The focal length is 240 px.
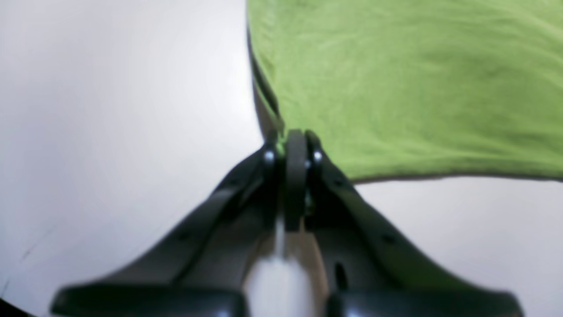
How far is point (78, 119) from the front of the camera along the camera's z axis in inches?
4.71

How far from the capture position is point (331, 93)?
0.133 m

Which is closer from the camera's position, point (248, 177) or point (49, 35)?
point (248, 177)

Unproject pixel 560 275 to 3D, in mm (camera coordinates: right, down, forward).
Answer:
(143, 60, 121)

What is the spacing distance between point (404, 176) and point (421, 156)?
0.014 metres

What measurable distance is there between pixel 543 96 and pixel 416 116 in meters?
0.082

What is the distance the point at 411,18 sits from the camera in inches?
5.86

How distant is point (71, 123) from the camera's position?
11.9 cm

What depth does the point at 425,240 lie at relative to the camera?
0.403 feet

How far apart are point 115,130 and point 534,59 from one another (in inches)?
9.75

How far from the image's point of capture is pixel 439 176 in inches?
5.11

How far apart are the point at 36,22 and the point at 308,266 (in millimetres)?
199

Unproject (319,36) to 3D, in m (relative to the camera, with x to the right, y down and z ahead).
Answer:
(0.019, -0.073, 0.140)

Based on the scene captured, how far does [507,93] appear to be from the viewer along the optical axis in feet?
0.462

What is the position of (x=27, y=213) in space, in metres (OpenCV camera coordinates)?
(-0.122, 0.025, 0.110)

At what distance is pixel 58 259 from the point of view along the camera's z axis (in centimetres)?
10.7

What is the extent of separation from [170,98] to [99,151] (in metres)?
0.043

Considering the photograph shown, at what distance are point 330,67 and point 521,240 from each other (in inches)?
5.44

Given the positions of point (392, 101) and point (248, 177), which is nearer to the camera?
point (248, 177)

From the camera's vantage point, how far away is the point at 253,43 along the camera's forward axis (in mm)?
132
